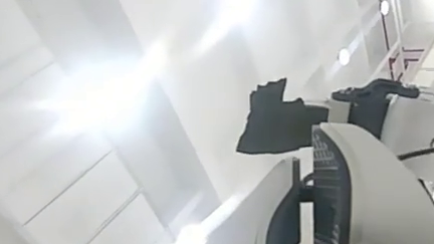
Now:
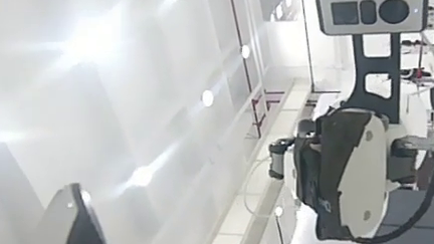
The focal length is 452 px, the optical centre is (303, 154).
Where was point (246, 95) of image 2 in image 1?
[383, 54]
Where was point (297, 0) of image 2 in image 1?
out of view
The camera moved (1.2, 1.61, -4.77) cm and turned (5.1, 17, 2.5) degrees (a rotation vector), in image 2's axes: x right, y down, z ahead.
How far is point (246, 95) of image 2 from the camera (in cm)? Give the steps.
Match in image 1: (383, 54)
Lens distortion: small
Without the rotation = (383, 54) rotated by (-5.1, -17, -2.5) degrees = (244, 96)
Disparity in x = 244 - 246 = -2 px, too small to triangulate
Estimated depth ~ 690.7 cm
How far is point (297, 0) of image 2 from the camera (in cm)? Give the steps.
Match in image 1: out of view, so can't triangulate
Estimated depth ~ 653.1 cm
